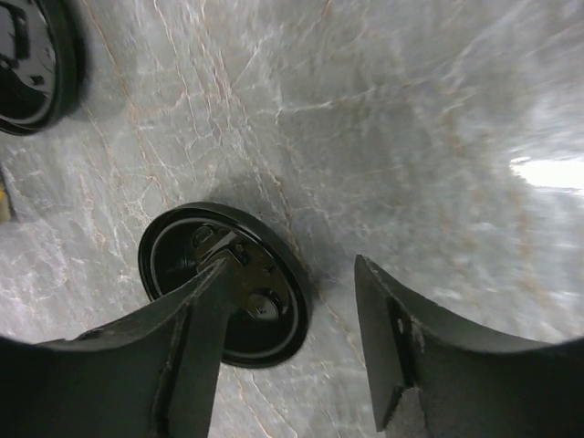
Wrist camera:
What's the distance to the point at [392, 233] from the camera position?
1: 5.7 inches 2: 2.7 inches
1: 5.7 inches
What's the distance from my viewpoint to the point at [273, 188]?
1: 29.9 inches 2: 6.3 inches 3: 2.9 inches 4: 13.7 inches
2: 6.3 inches
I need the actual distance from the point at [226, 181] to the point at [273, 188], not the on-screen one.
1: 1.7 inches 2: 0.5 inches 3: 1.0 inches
3: 1.0 inches
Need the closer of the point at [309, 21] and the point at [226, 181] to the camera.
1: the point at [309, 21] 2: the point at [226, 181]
1: the point at [309, 21]
